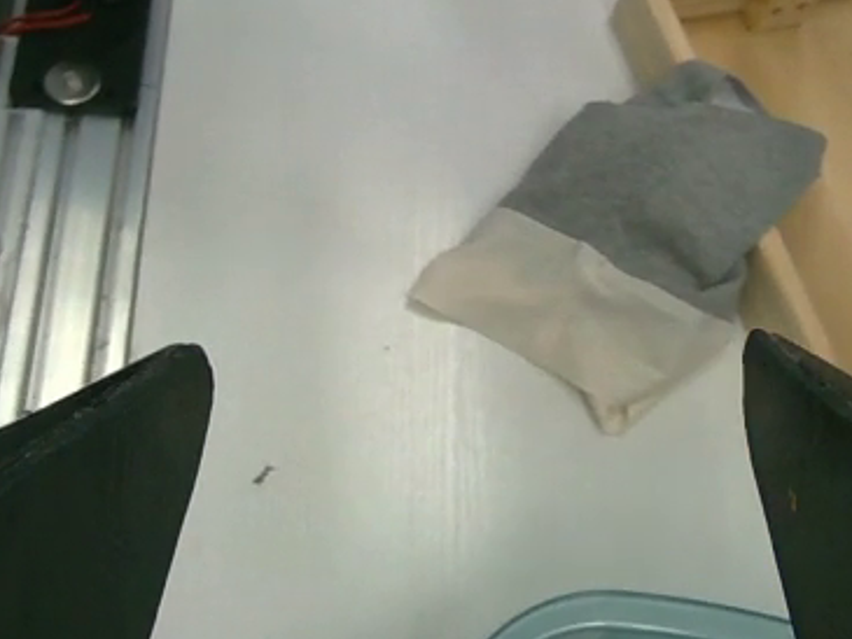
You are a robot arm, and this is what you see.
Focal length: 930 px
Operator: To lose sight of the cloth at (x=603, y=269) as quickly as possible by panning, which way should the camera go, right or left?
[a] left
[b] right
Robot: [a]
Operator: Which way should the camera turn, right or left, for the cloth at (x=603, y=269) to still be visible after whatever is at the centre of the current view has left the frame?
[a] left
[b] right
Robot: [b]
